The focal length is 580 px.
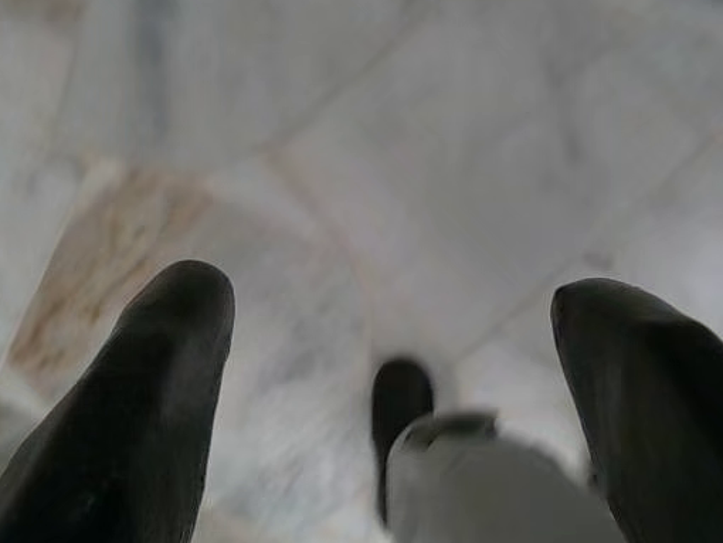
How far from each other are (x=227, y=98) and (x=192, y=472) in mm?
604

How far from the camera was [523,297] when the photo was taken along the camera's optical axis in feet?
2.09

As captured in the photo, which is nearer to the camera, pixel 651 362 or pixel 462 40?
pixel 651 362

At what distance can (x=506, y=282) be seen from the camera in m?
0.64

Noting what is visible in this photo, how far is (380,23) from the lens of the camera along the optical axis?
62.9 centimetres

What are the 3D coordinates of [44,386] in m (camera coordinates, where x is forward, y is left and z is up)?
(0.638, 0.355, -0.129)

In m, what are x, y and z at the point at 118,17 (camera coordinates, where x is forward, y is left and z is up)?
(0.627, 0.268, 0.280)

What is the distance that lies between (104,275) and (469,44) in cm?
47.7

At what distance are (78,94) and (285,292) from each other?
317 mm

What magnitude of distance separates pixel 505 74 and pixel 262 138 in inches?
10.81

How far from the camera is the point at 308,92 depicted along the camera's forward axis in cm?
62.9

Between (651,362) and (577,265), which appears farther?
(577,265)

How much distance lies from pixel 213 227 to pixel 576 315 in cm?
57.5

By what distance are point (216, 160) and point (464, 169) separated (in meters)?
0.27

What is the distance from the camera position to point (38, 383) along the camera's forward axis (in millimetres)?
638

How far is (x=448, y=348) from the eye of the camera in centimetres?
63.7

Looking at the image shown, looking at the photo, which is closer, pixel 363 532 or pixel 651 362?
pixel 651 362

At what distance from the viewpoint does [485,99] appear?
2.070ft

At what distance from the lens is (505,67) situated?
2.069ft

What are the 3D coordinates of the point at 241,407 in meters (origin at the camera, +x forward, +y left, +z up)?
(0.636, 0.132, -0.150)

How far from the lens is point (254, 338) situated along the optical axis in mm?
634
